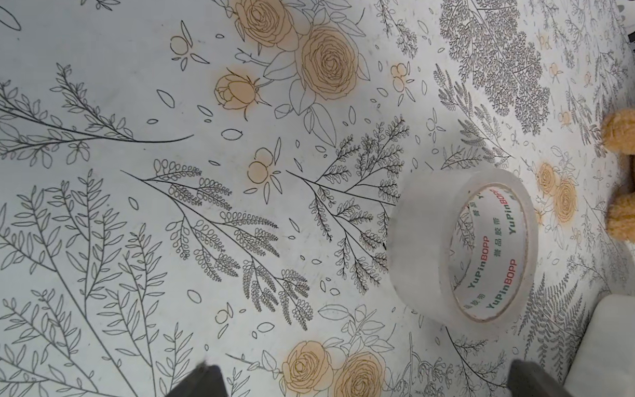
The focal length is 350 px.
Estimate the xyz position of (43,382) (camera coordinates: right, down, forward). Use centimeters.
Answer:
(-10.3, 6.5, 15.1)

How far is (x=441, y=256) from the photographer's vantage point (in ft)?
0.603

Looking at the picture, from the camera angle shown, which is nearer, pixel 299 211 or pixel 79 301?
pixel 79 301

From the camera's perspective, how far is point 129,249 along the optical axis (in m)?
0.160

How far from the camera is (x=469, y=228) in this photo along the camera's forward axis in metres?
0.259

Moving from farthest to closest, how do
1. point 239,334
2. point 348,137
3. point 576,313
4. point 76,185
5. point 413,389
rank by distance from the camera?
point 576,313
point 413,389
point 348,137
point 239,334
point 76,185

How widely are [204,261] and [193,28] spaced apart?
10.1 centimetres

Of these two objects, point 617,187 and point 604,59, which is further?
point 617,187

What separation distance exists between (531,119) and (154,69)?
29.4cm

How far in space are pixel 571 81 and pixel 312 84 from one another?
291 mm

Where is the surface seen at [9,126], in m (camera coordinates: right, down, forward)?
(-0.110, -0.025, 0.141)

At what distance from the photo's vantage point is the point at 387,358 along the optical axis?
227 millimetres

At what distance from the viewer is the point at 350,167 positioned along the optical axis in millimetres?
208

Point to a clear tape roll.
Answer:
[422,255]

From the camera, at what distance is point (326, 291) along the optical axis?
8.05 inches

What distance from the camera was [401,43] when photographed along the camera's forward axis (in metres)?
0.221

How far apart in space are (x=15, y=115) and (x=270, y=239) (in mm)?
109

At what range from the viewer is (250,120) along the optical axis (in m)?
0.179
